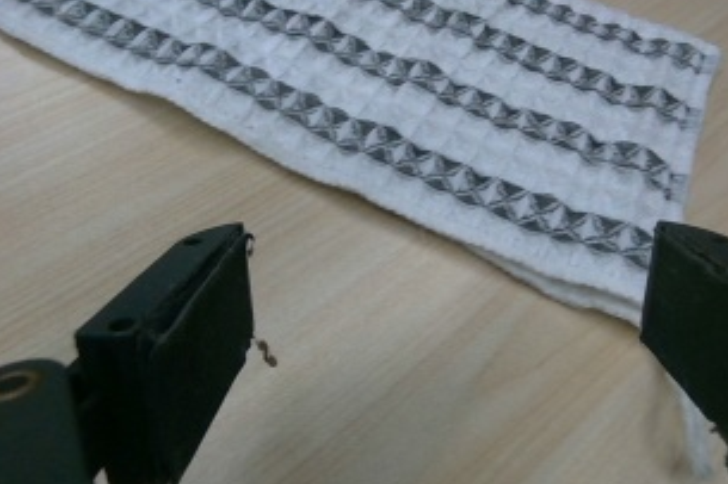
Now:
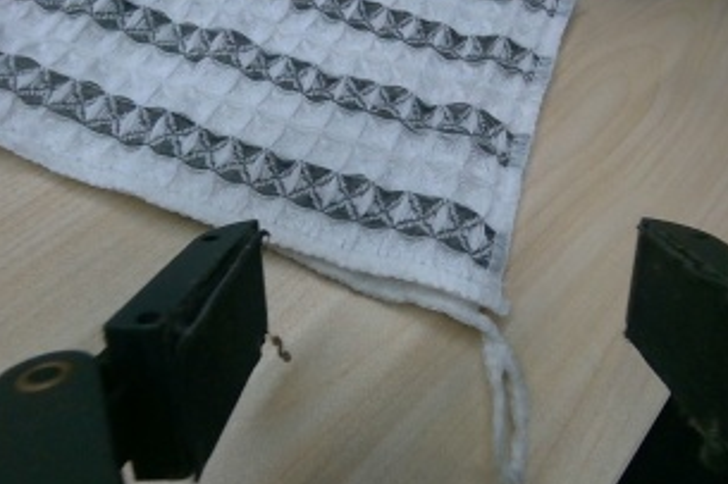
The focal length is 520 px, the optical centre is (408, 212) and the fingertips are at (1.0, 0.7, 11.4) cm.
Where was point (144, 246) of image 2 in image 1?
[358, 237]
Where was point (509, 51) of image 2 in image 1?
[664, 101]
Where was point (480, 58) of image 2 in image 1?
[639, 105]
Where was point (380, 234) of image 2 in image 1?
[570, 247]
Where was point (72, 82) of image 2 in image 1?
[297, 93]
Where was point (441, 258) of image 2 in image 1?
[628, 272]
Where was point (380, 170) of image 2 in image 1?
[566, 192]
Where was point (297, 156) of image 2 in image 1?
[492, 173]
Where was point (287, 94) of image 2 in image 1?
[477, 120]
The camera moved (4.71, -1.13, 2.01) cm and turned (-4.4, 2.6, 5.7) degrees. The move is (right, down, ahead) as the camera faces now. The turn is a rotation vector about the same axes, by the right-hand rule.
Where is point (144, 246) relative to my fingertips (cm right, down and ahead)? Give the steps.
In image 1: (358, 237)
Lens distortion: small
Corrected for the turn = (358, 237) rotated by (4.4, -2.6, -5.7) degrees = (335, 203)
Shift in x = 335 - 144 = 191 px
Pixels from centre = 335 - 408 = -73 px
Depth = (focal length · move right - pixels from centre · move ahead) / shift = (520 · 4.71 - (-73) · 2.01) / 191 = (2449.2 - (-146.73)) / 191 = 2595.93 / 191 = 13.6 cm
Right of the camera = (x - centre x) · depth / focal length = (144 - 408) · 13.6 / 520 = -6.9 cm
Down from the camera = (y - centre y) · depth / focal length = (246 - 212) · 13.6 / 520 = 0.9 cm
From the fingertips = (right, down, depth) - fingertips = (-6.9, 0.9, 13.6) - (1.0, 0.7, 11.4) = (-7.9, 0.2, 2.2) cm
Would closing now pinch that exact spot? no
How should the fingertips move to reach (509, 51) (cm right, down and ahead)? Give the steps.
In image 1: (664, 101)
Lens distortion: small
Corrected for the turn = (664, 101) rotated by (4.4, -2.6, -5.7) degrees = (626, 37)
Shift in x = 626 - 509 = 117 px
Pixels from centre = 626 - 408 = 218 px
Depth = (focal length · move right - pixels from centre · move ahead) / shift = (520 · 4.71 - 218 · 2.01) / 117 = (2449.2 - 438.18) / 117 = 2011.02 / 117 = 17.2 cm
Right of the camera = (x - centre x) · depth / focal length = (509 - 408) · 17.2 / 520 = 3.3 cm
Down from the camera = (y - centre y) · depth / focal length = (51 - 212) · 17.2 / 520 = -5.3 cm
From the fingertips = (right, down, depth) - fingertips = (3.3, -5.3, 17.2) - (1.0, 0.7, 11.4) = (2.3, -6.0, 5.8) cm
Would closing now pinch that exact spot? no
